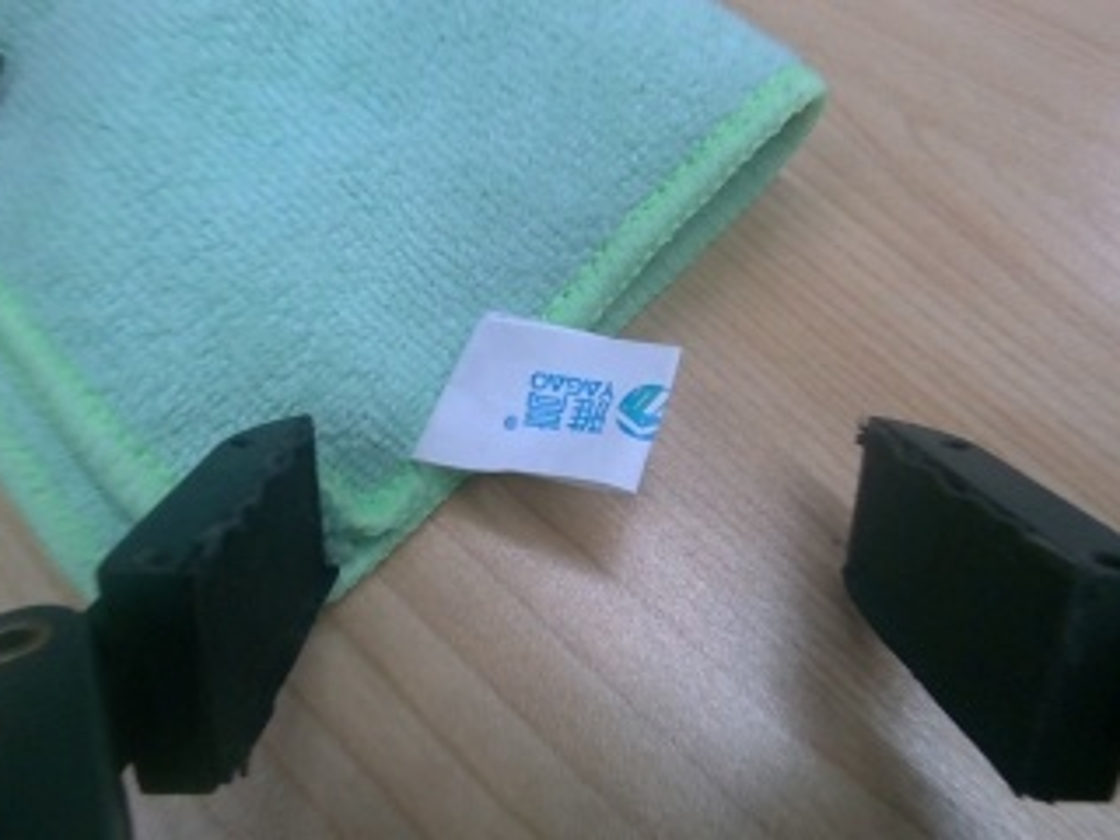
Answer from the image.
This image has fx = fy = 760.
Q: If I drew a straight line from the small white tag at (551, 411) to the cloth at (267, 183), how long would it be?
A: 5.1 centimeters
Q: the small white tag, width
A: 1.7 centimeters
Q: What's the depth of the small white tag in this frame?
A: 8.9 centimeters
